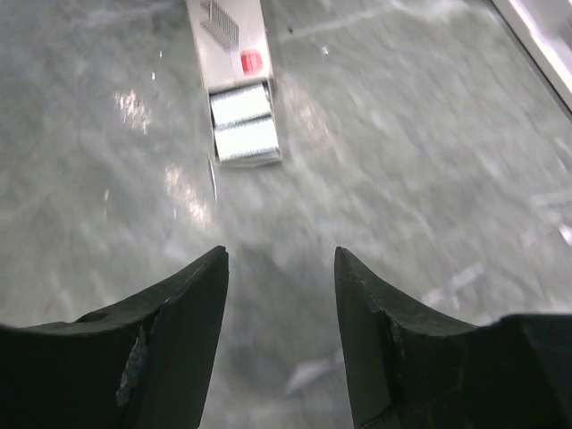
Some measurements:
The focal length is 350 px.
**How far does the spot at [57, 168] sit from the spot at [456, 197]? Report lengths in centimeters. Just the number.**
18.9

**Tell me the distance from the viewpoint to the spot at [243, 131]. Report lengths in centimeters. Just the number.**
16.2

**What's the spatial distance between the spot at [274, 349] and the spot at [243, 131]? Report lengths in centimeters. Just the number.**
10.3

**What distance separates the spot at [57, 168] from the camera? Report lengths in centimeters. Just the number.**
16.5

